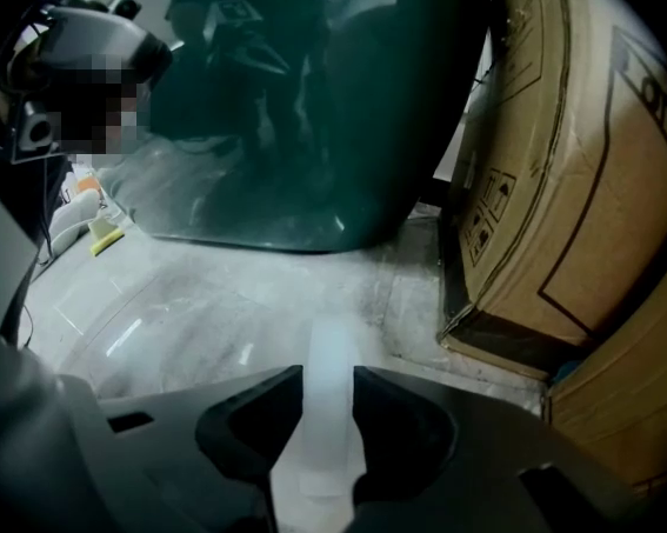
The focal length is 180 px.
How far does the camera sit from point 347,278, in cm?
The depth is 26.7 cm.

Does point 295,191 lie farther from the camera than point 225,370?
Yes

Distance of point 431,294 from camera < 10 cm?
No

